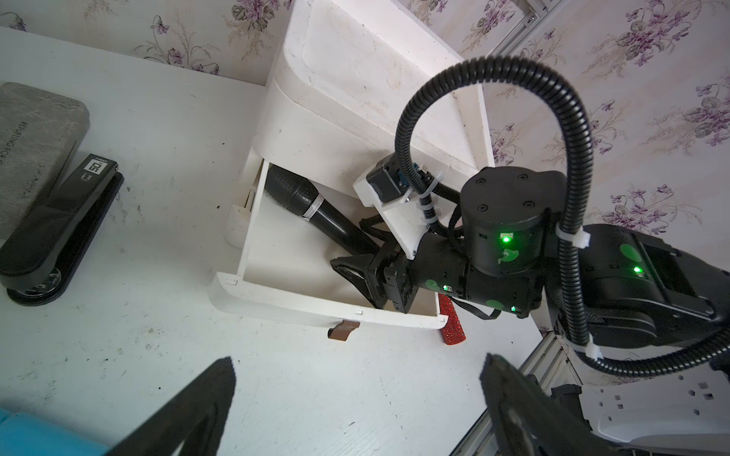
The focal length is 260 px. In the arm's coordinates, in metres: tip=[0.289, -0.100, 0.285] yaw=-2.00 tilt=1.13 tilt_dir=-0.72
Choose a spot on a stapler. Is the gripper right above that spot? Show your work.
Stapler: pixel (59, 225)
Where the gripper would land: (238, 393)
Offset right in the image ≈ -0.191 m
Offset up in the image ≈ 0.119 m
Image right, in the arm's axes = (cos(yaw), sin(yaw)) = (cos(-2.00), sin(-2.00)) = (-0.416, -0.909)
Image up, in the arm's axes = (-sin(yaw), cos(yaw)) = (0.909, -0.416)
Move = offset right * image right + offset up * image up = -0.191 * (-0.416, -0.909) + 0.119 * (0.909, -0.416) = (0.188, 0.124) m
Target = tip + move = (0.289, -0.100) + (0.188, 0.124) = (0.477, 0.024) m
Distance to move = sqrt(0.188^2 + 0.124^2) = 0.225 m
Lined up (within 0.02 m)? 0.225 >= 0.02, so no
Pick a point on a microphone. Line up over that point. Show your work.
Microphone: pixel (316, 213)
Where the gripper would land: (238, 393)
Offset right in the image ≈ 0.026 m
Offset up in the image ≈ 0.167 m
Image right, in the arm's axes = (cos(yaw), sin(yaw)) = (cos(-2.00), sin(-2.00)) = (-0.416, -0.909)
Image up, in the arm's axes = (-sin(yaw), cos(yaw)) = (0.909, -0.416)
Move = offset right * image right + offset up * image up = 0.026 * (-0.416, -0.909) + 0.167 * (0.909, -0.416) = (0.141, -0.093) m
Target = tip + move = (0.289, -0.100) + (0.141, -0.093) = (0.430, -0.193) m
Distance to move = sqrt(0.141^2 + (-0.093)^2) = 0.169 m
Lined up before the move (within 0.02 m)? 0.169 >= 0.02, so no
